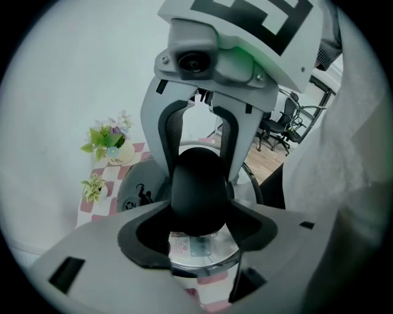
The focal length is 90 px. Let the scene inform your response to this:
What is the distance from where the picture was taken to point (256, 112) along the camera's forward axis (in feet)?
0.272

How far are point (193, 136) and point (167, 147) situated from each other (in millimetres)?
1069

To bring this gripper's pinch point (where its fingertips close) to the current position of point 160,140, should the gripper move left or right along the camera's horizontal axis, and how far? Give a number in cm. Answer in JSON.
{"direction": "left", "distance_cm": 4.9}

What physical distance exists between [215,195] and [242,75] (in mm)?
109

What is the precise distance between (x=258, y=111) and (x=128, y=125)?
45.6 cm

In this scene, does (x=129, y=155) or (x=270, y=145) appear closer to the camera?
(x=129, y=155)

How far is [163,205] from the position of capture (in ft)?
0.241

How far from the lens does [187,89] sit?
0.257 ft

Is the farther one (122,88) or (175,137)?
(122,88)

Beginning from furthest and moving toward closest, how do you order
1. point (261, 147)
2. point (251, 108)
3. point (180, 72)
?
point (261, 147)
point (251, 108)
point (180, 72)

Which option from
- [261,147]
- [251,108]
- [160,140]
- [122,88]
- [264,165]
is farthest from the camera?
[261,147]

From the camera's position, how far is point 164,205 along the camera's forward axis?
73mm

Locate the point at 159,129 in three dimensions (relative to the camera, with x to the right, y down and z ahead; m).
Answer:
(-0.042, -0.030, 0.098)

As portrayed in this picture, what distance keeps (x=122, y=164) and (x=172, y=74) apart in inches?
15.73

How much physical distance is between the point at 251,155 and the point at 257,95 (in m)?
1.600

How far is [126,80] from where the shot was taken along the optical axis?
0.302m

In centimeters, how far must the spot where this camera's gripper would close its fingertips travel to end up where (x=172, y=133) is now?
8.9

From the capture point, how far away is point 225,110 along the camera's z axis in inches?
3.40

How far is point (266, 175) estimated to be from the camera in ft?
3.947

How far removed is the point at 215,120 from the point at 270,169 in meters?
1.235

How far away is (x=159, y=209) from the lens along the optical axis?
0.207 ft

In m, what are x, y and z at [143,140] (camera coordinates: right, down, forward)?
(-0.267, -0.073, 0.422)

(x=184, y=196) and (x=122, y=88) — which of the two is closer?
(x=184, y=196)

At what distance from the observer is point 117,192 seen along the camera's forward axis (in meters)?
0.253

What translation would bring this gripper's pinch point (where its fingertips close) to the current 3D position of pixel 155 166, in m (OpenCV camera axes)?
(-0.069, -0.036, 0.019)

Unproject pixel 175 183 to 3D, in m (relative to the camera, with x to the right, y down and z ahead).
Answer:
(-0.022, 0.029, 0.090)

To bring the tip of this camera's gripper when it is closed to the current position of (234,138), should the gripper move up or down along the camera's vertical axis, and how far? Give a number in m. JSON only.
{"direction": "up", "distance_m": 0.072}
